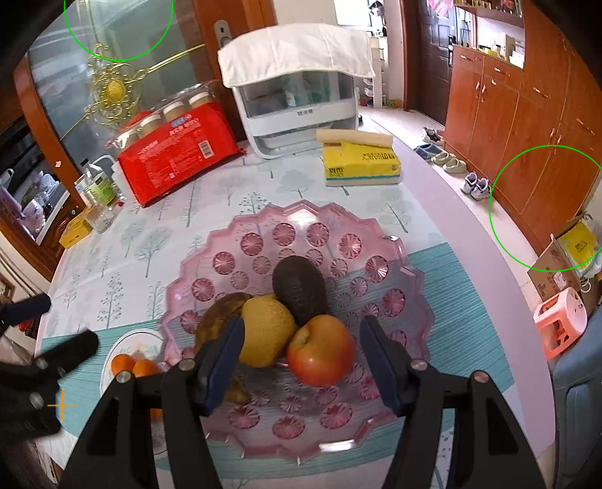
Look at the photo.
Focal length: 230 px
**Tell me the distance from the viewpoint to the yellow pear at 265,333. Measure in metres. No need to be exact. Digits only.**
0.20

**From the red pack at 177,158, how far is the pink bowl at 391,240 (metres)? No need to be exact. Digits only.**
0.49

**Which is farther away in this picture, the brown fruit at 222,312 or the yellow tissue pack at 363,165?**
yellow tissue pack

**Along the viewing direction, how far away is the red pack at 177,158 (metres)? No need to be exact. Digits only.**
0.44

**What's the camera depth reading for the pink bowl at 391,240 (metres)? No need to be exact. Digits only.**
0.23

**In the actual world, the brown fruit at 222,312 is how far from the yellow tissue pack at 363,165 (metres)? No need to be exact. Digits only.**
0.31

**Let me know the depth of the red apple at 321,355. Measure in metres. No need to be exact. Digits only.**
0.18

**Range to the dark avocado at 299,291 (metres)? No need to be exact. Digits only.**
0.23

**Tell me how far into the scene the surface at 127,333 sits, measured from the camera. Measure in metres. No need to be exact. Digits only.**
0.28

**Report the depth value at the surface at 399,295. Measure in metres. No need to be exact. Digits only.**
0.21

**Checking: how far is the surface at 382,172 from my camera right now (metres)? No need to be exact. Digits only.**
0.36

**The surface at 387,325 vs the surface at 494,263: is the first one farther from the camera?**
Nope.

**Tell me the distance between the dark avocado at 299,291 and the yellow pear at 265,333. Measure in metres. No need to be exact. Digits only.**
0.06

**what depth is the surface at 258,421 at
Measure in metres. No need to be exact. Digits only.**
0.17

